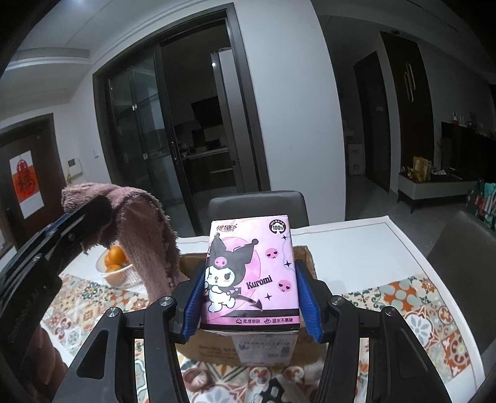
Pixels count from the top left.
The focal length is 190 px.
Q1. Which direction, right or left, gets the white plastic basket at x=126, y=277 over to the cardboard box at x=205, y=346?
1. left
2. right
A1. 2

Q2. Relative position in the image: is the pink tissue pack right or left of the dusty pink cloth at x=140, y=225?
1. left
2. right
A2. 2

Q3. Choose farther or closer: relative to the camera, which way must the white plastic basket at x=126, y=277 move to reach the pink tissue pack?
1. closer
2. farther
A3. 1

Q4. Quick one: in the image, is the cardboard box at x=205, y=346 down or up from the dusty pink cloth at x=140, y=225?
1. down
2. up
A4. 1

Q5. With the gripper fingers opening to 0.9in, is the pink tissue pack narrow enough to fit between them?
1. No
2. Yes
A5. 1

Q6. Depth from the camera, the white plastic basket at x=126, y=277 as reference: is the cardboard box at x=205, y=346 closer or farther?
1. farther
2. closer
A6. 2

